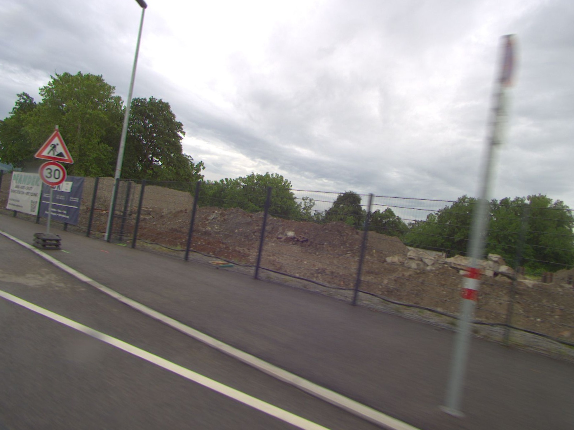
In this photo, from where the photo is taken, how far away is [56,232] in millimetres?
12803

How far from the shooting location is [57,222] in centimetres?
1419

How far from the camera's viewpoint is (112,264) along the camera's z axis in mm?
7767

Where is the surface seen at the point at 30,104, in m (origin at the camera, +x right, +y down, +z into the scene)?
(-47.98, -19.97, 67.62)

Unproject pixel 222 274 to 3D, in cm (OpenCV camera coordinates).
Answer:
(-150, 133, 822)

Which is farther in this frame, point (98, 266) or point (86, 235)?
point (86, 235)

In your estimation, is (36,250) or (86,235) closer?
(36,250)

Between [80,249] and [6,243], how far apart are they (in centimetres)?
185

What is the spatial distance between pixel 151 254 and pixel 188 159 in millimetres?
63687

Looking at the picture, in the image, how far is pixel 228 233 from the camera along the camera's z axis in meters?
26.2

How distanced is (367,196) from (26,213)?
52.3 ft

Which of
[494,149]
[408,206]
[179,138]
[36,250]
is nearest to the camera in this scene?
[494,149]

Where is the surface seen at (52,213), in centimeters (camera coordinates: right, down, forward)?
(-930, -3, 1418)

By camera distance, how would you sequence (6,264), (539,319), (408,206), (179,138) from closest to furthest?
(408,206), (6,264), (539,319), (179,138)

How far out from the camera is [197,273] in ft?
26.1

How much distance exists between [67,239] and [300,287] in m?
8.06

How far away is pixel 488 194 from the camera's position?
3028mm

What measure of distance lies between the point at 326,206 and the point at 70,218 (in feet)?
35.6

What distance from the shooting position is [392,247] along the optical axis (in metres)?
26.6

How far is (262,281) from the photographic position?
7.84 m

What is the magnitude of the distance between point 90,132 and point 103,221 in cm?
3937

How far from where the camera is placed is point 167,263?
8906 mm

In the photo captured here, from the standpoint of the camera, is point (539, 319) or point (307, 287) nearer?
point (307, 287)
